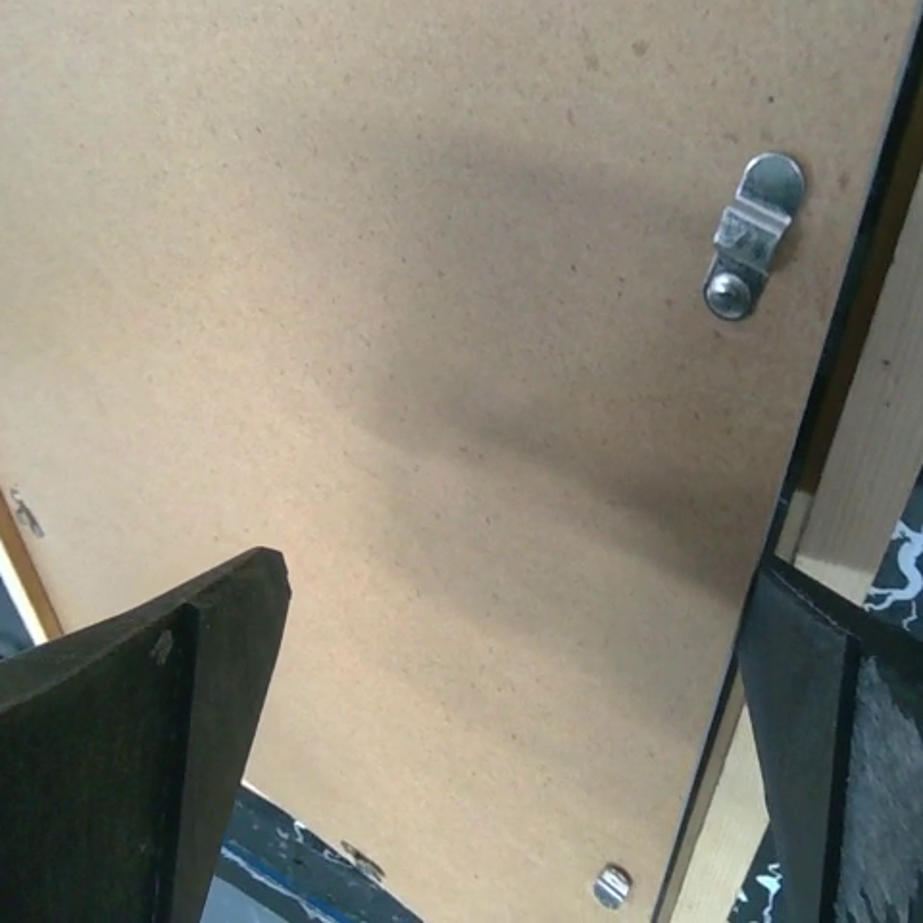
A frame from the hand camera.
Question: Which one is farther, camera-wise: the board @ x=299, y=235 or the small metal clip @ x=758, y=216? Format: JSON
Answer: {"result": "board"}

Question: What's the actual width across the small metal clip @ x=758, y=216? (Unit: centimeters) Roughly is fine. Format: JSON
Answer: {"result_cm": 1}

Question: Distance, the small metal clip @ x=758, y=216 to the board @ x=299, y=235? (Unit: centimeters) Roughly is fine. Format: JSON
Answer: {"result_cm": 11}

